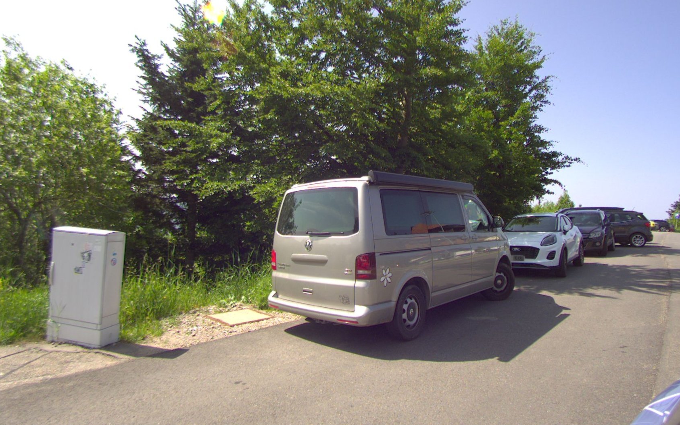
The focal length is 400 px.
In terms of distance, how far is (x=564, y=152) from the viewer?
56.4 ft

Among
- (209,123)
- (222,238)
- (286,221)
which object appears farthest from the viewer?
(222,238)

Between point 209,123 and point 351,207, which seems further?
point 209,123

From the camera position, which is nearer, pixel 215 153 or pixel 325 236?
pixel 325 236

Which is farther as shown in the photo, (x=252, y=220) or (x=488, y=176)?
(x=488, y=176)

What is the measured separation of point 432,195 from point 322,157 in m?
4.91

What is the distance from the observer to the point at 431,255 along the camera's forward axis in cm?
518

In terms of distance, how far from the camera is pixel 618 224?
18.2 m

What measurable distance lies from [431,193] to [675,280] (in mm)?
6751

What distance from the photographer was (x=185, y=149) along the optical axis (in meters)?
12.1

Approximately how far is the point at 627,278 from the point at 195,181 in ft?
33.1

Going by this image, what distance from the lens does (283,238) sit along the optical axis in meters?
5.32

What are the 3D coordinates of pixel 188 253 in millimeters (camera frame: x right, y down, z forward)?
(-4809, 1266, 12670)

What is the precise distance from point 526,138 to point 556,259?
26.9 ft

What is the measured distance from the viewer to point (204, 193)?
9.38 metres

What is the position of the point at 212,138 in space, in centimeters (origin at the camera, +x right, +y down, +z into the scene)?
(-310, -172, 969)

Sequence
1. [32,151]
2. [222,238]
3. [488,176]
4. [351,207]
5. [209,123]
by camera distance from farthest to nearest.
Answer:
1. [488,176]
2. [222,238]
3. [209,123]
4. [32,151]
5. [351,207]

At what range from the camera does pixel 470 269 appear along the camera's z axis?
6.07 metres

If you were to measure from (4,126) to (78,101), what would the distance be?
2293mm

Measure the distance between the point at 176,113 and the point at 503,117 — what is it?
12986mm

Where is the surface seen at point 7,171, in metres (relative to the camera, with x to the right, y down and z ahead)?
(-6.36, -0.74, 7.59)

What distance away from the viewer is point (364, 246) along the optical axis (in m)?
4.42

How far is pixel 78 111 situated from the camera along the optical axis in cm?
932
